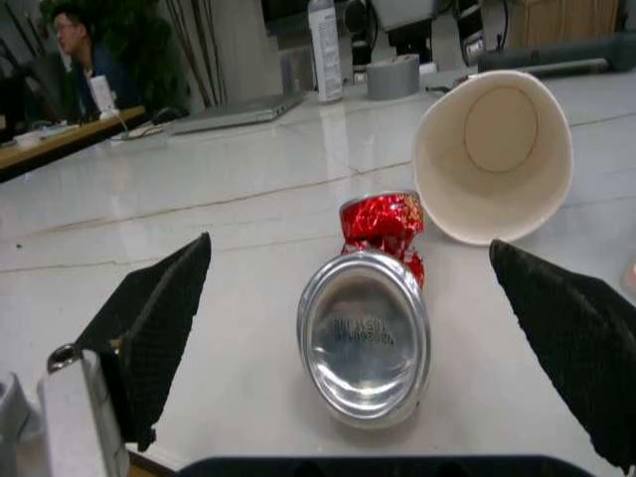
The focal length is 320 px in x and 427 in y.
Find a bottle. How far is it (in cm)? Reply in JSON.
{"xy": [328, 54], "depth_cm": 65.6}
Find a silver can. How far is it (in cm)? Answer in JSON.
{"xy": [363, 332], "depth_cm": 13.7}
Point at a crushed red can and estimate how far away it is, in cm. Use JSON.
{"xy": [385, 221], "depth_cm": 19.2}
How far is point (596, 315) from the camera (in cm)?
7.6
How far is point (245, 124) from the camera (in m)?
0.696
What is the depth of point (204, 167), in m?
0.504
